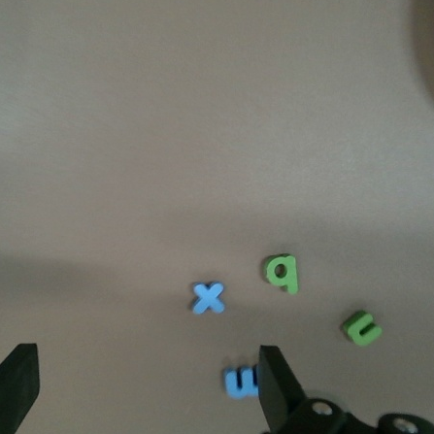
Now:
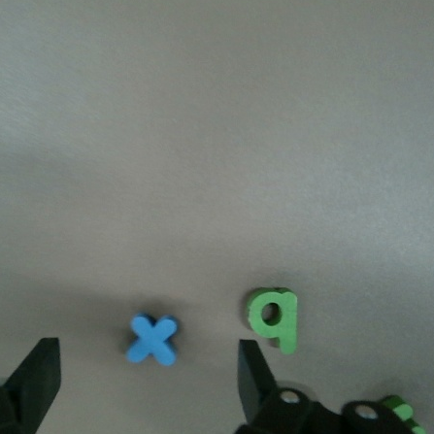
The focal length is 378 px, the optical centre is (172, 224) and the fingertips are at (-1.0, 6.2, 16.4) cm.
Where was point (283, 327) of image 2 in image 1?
[289, 278]
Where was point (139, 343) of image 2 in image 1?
[200, 301]
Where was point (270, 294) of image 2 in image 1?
[278, 259]
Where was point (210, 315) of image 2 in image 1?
[241, 276]
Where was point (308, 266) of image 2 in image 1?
[299, 237]
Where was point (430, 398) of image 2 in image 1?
[383, 308]
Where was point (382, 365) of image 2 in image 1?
[351, 292]
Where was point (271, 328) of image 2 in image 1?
[281, 280]
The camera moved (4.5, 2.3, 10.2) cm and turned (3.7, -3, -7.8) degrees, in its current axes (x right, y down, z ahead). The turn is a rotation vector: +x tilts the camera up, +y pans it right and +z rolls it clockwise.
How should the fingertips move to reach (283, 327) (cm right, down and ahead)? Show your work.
Same point in image 1: (289, 278)
Lens distortion: small
Without the rotation = (289, 278) rotated by (-3.7, 3, 7.8) degrees = (302, 322)
Parallax in x = 302 - 283 = 19 px
Pixels from centre = 302 - 172 = 130 px
Depth = (focal length · move right - pixels from centre · move ahead) / parallax = (378 · 4.5 - 130 · 10.2) / 19 = (1701 - 1326) / 19 = 375 / 19 = 19.7 cm
Right of the camera = (x - centre x) · depth / focal length = (283 - 172) · 19.7 / 378 = 5.8 cm
Down from the camera = (y - centre y) · depth / focal length = (327 - 224) · 19.7 / 378 = 5.4 cm
Offset = (right, down, depth) - fingertips = (5.8, 5.4, 19.7) - (-1.0, 6.2, 16.4) = (6.8, -0.8, 3.3) cm
Would closing now pinch that exact spot? no
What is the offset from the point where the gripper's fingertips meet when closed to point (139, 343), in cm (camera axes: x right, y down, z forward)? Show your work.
Same point in image 1: (200, 301)
Lens distortion: small
Without the rotation = (200, 301) rotated by (-3.7, 3, 7.8) degrees = (208, 332)
Parallax in x = 208 - 139 = 69 px
Pixels from centre = 208 - 172 = 36 px
Depth = (focal length · move right - pixels from centre · move ahead) / parallax = (378 · 4.5 - 36 · 10.2) / 69 = (1701 - 367.2) / 69 = 1333.8 / 69 = 19.3 cm
Right of the camera = (x - centre x) · depth / focal length = (139 - 172) · 19.3 / 378 = -1.7 cm
Down from the camera = (y - centre y) · depth / focal length = (343 - 224) · 19.3 / 378 = 6.1 cm
Offset = (right, down, depth) - fingertips = (-1.7, 6.1, 19.3) - (-1.0, 6.2, 16.4) = (-0.7, -0.1, 2.9) cm
Would closing now pinch that exact spot? no
